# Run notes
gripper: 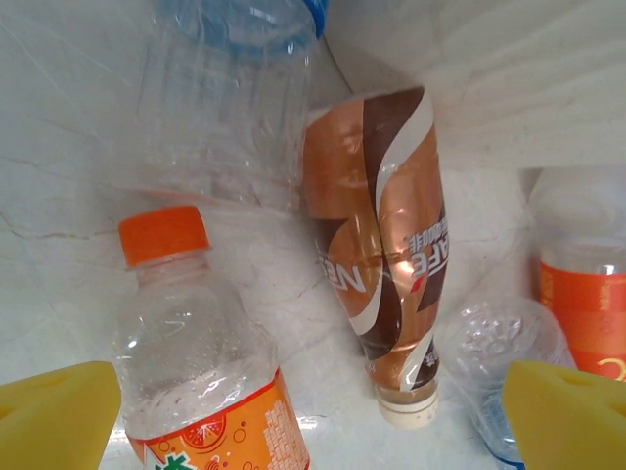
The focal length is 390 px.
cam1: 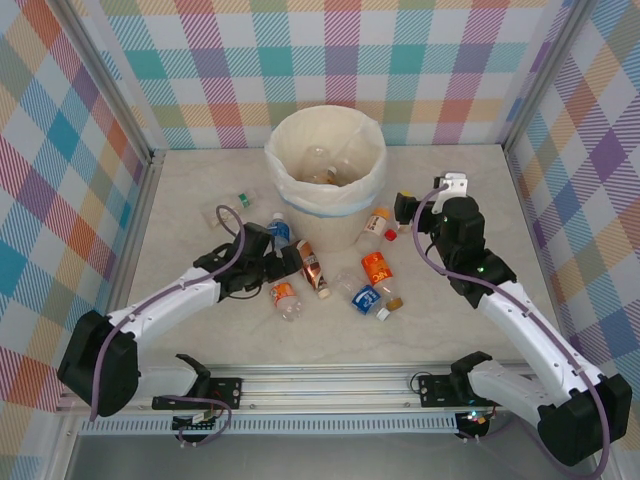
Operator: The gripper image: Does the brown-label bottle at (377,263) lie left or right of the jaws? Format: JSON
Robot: {"estimate": "right"}
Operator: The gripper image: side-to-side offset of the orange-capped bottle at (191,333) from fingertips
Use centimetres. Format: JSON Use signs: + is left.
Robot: {"left_cm": 4.1}
